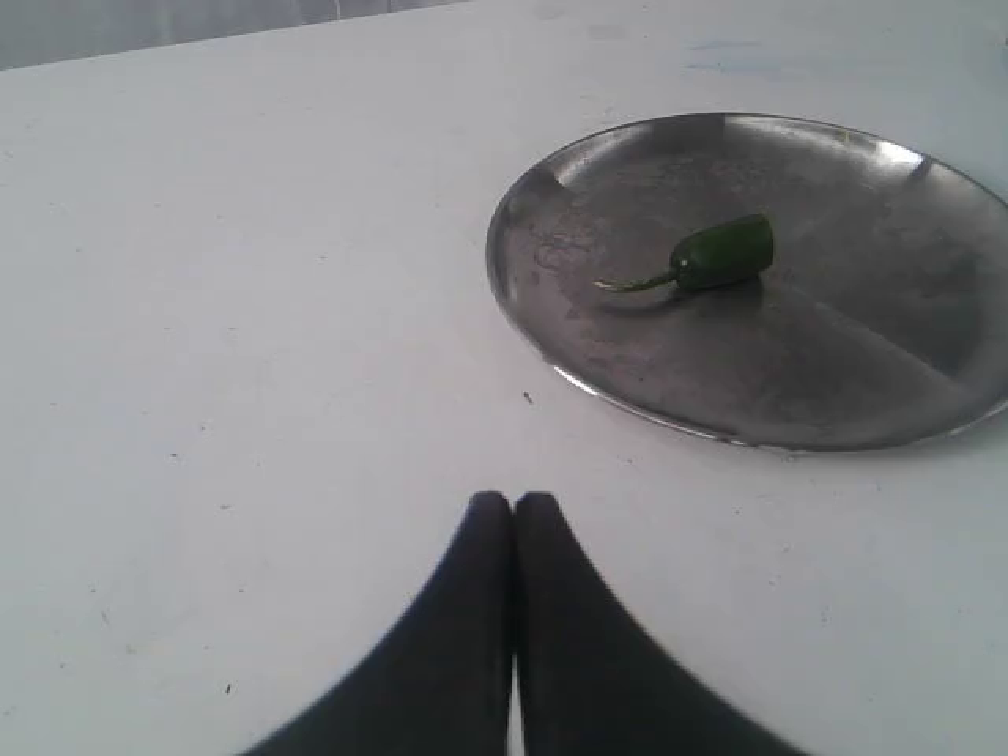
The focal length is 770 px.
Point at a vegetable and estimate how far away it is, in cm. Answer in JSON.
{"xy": [730, 252], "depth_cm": 36.0}
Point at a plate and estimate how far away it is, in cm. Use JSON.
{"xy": [867, 342], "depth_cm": 33.5}
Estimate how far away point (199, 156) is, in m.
0.51
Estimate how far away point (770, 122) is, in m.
0.47
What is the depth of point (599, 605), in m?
0.08
